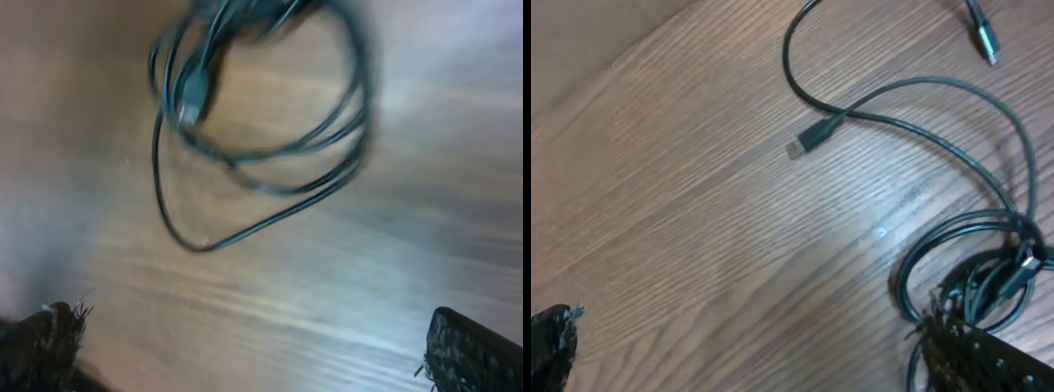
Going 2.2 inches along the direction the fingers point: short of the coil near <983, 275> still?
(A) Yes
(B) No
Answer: (A)
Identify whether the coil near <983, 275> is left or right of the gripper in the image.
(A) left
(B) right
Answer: (B)
